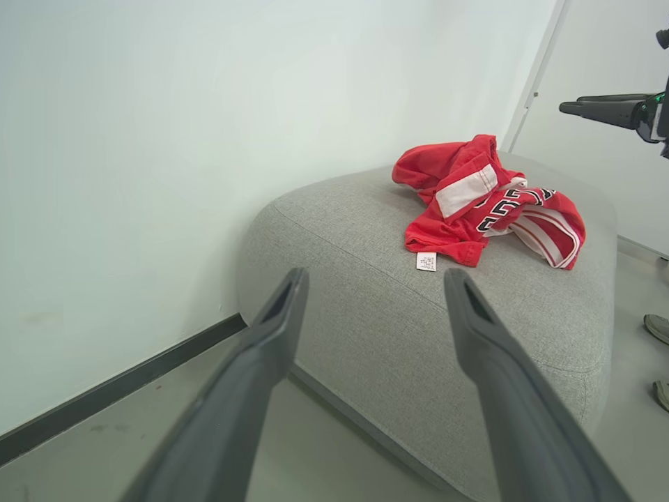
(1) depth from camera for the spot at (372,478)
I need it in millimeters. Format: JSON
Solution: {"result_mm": 519}
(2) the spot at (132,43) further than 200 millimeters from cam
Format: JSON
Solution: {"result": true}
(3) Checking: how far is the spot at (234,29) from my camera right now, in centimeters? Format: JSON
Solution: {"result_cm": 42.1}
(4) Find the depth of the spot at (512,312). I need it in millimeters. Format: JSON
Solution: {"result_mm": 376}
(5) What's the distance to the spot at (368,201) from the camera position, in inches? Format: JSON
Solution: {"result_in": 20.8}
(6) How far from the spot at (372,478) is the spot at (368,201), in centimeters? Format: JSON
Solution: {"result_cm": 42.8}
